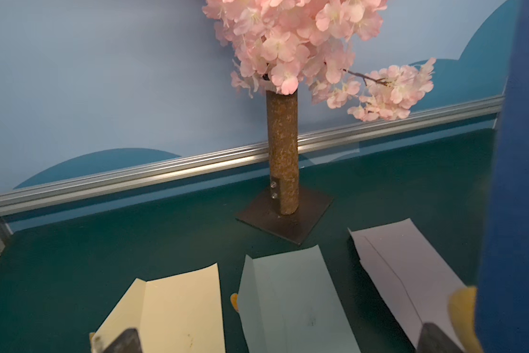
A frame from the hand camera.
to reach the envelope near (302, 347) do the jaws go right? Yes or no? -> Yes
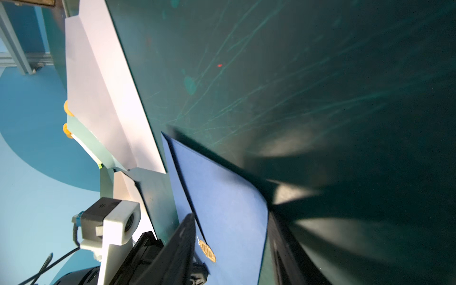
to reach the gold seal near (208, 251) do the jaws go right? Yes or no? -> No
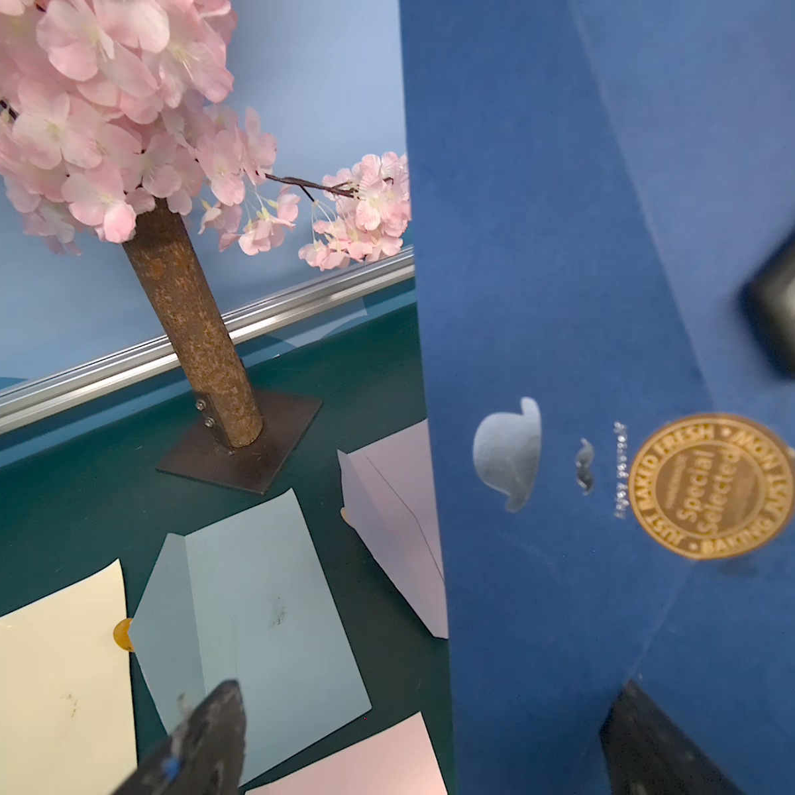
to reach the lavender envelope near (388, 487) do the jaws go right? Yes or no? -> No
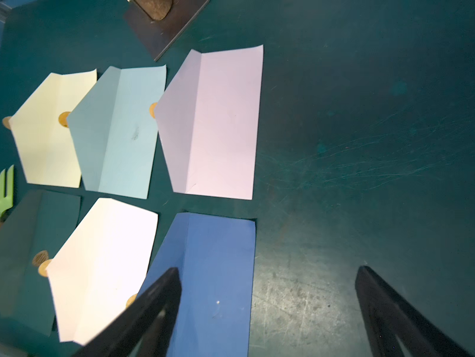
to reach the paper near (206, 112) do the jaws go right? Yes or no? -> No
